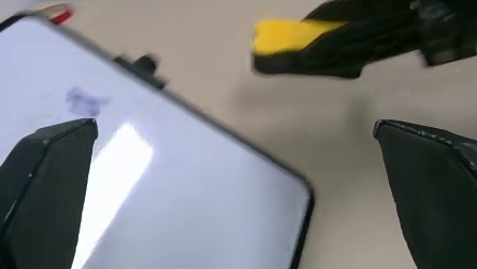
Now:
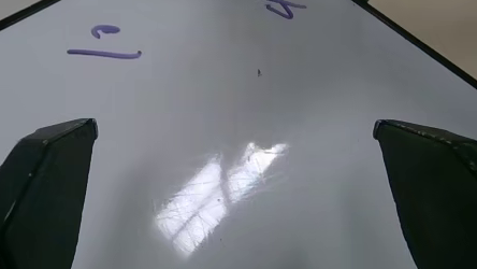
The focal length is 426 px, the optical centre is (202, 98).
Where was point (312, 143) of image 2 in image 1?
[121, 239]
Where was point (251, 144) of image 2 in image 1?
hidden
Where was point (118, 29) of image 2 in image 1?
out of view
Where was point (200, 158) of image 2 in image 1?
out of view
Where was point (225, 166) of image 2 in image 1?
out of view
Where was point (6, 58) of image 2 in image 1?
out of view
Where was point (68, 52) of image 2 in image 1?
out of view
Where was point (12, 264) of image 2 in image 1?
on the gripper
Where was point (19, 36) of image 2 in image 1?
out of view
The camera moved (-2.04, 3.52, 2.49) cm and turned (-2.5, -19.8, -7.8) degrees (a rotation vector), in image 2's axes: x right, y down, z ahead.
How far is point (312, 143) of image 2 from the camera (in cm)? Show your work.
Match in image 1: (121, 239)
Lens distortion: small
Without the rotation = (121, 239) rotated by (2.5, 19.8, 7.8) degrees = (253, 215)
Disparity in y = 215 − 143 = 72 px
Pixels from centre = 215 − 98 = 117 px
Depth = (focal length × move down − pixels from centre × move ahead) ÷ disparity = (426 × 3.52 − 117 × 2.49) ÷ 72 = (1499.52 − 291.33) ÷ 72 = 1208.19 ÷ 72 = 16.8 cm
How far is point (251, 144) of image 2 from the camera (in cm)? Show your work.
Match in image 1: hidden, so can't triangulate
Depth by eye ≈ 16.3 cm
